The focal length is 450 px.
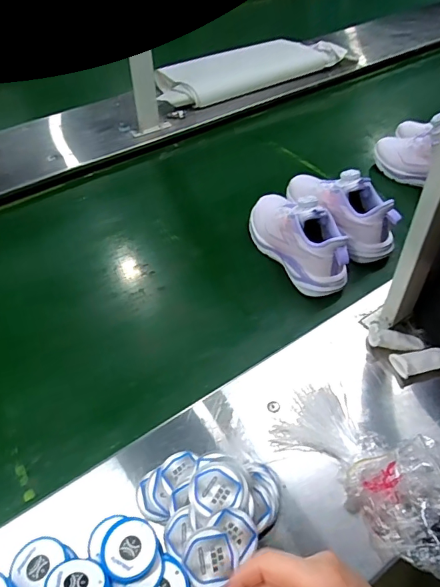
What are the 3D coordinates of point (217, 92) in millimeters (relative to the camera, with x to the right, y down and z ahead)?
(-7, -456, 1013)

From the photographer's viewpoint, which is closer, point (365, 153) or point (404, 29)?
point (365, 153)

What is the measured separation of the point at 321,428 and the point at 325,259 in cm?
22.9

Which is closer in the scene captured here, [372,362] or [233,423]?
[233,423]

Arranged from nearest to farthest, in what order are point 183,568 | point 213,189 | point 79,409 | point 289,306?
point 183,568
point 79,409
point 289,306
point 213,189

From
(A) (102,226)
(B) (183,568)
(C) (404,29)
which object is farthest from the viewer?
(C) (404,29)

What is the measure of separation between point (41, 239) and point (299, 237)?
425 mm

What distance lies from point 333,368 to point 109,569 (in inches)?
12.32

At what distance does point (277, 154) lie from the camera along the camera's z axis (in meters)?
0.92

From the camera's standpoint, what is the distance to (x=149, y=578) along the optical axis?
0.38m

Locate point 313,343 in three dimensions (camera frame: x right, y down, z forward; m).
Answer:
(0.119, 0.064, 0.572)

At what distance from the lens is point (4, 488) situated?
47.5cm

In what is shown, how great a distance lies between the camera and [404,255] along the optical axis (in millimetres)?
503

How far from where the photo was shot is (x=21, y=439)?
0.51 metres

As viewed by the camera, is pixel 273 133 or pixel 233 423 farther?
pixel 273 133

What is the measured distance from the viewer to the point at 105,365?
585mm

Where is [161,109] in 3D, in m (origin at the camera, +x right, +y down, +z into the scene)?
(-0.129, -0.406, 0.988)

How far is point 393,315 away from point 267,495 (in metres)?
0.28

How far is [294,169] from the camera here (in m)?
0.88

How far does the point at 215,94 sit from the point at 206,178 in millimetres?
265

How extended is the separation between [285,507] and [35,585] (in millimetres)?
312

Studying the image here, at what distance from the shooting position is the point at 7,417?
527mm

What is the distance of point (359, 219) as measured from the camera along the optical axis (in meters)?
0.67
